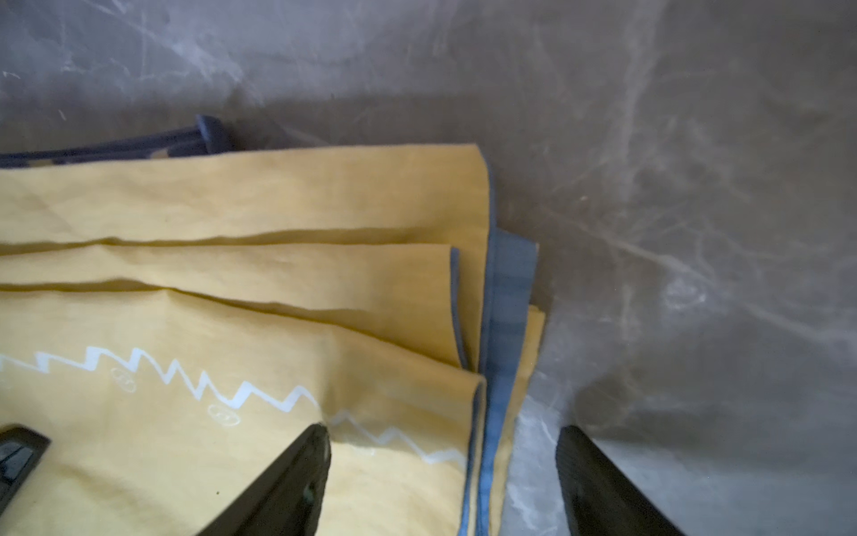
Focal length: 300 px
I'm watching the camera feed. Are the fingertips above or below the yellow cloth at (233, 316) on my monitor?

In the picture, the fingertips are below the yellow cloth at (233, 316).

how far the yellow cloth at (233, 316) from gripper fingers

7.4 cm away.

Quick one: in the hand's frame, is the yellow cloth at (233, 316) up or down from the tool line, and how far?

Shift 3.4 cm up.

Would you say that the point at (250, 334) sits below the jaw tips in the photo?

No.

